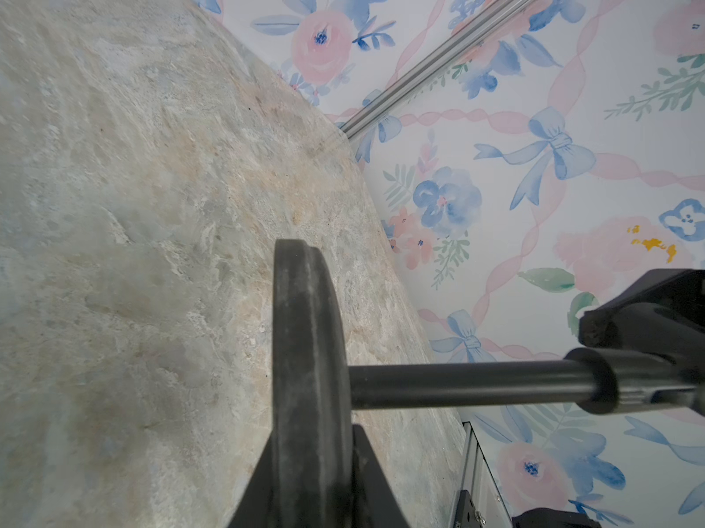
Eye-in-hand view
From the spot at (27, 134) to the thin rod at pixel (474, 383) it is 26.2 cm.
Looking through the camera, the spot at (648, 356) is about 14.5 cm away.
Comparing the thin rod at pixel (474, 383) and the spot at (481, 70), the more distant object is the spot at (481, 70).
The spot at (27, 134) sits 15.0 cm from the camera.
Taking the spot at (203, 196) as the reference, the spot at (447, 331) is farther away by 45.0 cm.
